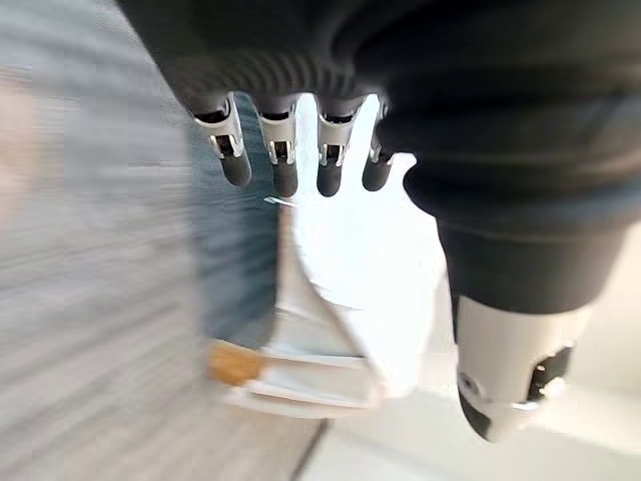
> Tell me how far into the scene the spot at (x=339, y=257) sits, measured from the camera.
A) 100.1 inches
B) 11.9 inches
C) 49.2 inches
D) 24.2 inches
D
> Give the depth of the spot at (x=141, y=155) relative to the camera.
A) 17.9 inches
B) 25.1 inches
B
> how about the spot at (x=149, y=419), is it farther than 10 inches from the camera
A) No
B) Yes
B
> Between the spot at (x=324, y=140) and the spot at (x=41, y=255), which is further from where the shot was taken?
A) the spot at (x=41, y=255)
B) the spot at (x=324, y=140)
A
> What's the camera's distance to the spot at (x=147, y=359)?
A) 63.6 inches
B) 30.6 inches
B
> Could you estimate how far the spot at (x=66, y=203) is from the camera?
A) 11.8 inches
B) 38.2 inches
C) 21.3 inches
D) 6.6 inches
C
